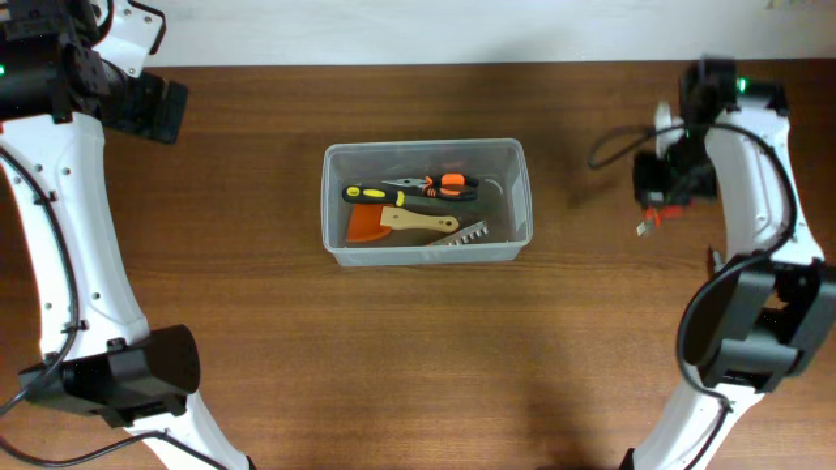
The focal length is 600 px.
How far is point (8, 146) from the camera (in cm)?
42.5
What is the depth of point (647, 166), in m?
0.773
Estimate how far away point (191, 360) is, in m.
0.531
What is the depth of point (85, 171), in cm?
44.4
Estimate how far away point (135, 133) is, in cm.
61.3
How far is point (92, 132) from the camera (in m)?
0.453
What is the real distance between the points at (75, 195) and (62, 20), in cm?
15.3
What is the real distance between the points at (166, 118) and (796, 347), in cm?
64.4
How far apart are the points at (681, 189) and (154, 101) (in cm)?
62.5
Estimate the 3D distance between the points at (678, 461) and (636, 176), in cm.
34.3
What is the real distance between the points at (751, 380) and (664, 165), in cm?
29.0
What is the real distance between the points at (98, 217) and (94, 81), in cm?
10.8
